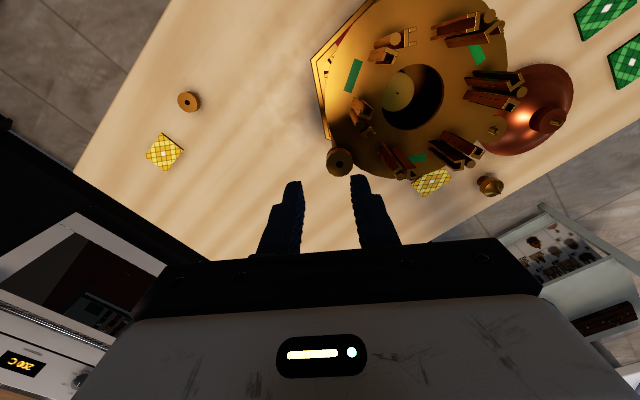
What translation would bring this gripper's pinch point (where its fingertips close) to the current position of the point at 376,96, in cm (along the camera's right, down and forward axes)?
(4.2, -8.0, 3.3)

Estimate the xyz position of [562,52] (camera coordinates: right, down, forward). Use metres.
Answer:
(0.288, -0.175, 0.278)

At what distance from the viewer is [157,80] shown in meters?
0.299

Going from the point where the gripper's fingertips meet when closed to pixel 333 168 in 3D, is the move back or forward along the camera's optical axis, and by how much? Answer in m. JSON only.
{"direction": "forward", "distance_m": 0.051}

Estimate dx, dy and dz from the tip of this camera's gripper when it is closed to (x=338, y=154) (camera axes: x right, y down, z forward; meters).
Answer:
(0.012, -0.034, 0.044)

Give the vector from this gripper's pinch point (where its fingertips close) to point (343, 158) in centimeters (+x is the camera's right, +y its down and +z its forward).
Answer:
(1.6, -3.0, 4.6)

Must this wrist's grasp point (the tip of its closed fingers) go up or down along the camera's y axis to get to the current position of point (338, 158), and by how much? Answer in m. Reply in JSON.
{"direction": "up", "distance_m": 0.031}

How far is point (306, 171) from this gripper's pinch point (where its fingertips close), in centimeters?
20.1

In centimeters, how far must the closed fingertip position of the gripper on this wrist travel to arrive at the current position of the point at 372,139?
8.3

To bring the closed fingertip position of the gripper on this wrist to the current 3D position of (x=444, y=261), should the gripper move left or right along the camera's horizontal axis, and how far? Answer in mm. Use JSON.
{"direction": "right", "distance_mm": 31}

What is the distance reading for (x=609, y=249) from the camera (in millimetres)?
1017

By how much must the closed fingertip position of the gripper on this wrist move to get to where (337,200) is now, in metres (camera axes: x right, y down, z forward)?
(0.024, 0.007, 0.221)

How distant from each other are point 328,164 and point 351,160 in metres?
0.021

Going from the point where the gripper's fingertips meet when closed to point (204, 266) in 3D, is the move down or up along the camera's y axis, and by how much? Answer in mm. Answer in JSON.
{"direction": "down", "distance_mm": 29}

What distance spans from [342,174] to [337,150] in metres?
0.023

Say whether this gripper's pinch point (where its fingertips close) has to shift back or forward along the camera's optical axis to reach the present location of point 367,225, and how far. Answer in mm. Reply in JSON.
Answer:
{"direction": "back", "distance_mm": 56}

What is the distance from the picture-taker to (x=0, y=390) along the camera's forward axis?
2.227ft

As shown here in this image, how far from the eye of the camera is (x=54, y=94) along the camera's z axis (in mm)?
1089

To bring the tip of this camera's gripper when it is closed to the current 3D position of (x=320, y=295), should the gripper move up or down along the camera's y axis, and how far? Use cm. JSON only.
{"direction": "down", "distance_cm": 3.2}
